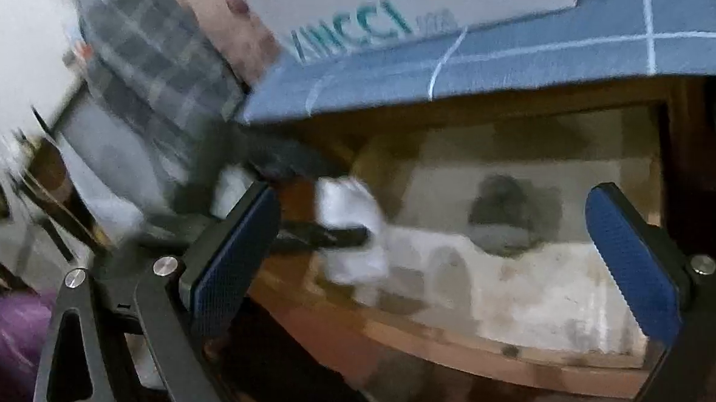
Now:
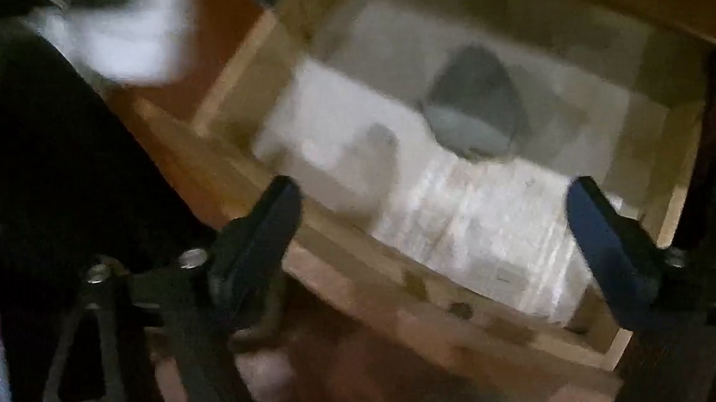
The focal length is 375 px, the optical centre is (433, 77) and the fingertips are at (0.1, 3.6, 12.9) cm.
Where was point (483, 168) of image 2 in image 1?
[522, 259]
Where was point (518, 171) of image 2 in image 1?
[547, 252]
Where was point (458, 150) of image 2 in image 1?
[499, 252]
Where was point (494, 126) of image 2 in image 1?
[517, 226]
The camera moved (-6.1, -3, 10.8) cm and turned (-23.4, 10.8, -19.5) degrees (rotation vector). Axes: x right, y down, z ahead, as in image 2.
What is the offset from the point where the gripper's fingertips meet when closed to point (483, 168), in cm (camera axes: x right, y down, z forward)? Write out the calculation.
Match in image 1: (522, 259)
Lens distortion: large, but it has little effect on this depth
With the camera's turn undone = (522, 259) rotated by (23.4, -10.8, 19.5) degrees = (411, 99)
Shift in x = 411 − 483 = -72 px
Pixels from centre = 411 − 433 = -22 px
Depth = (focal length × move right − pixels from centre × move ahead) ÷ shift = (375 × (-6.1) − (-22) × 10.8) ÷ (-72) = (-2287.5 − (-237.6)) ÷ (-72) = -2049.9 ÷ (-72) = 28.5 cm
Right of the camera ≈ 4.0 cm
Down from the camera ≈ 7.1 cm
Offset = (right, down, depth) − fingertips = (4.0, 7.1, 28.5) − (0.1, 3.6, 12.9) = (3.9, 3.5, 15.6) cm
Between the fingers? no
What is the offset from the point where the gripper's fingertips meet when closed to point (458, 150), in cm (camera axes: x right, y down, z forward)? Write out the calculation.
Match in image 1: (499, 252)
Lens distortion: large, but it has little effect on this depth
With the camera's turn undone = (499, 252) rotated by (23.4, -10.8, 19.5) degrees = (394, 89)
Shift in x = 394 − 458 = -64 px
Pixels from centre = 394 − 433 = -39 px
Depth = (focal length × move right − pixels from centre × move ahead) ÷ shift = (375 × (-6.1) − (-39) × 10.8) ÷ (-64) = (-2287.5 − (-421.2)) ÷ (-64) = -1866.3 ÷ (-64) = 29.2 cm
Right of the camera = (x − centre x) × depth ÷ focal length = (458 − 433) × 29.2 ÷ 375 = 1.9 cm
Down from the camera = (y − centre y) × depth ÷ focal length = (150 − 77) × 29.2 ÷ 375 = 5.7 cm
Offset = (right, down, depth) − fingertips = (1.9, 5.7, 29.2) − (0.1, 3.6, 12.9) = (1.8, 2.1, 16.3) cm
Between the fingers? no
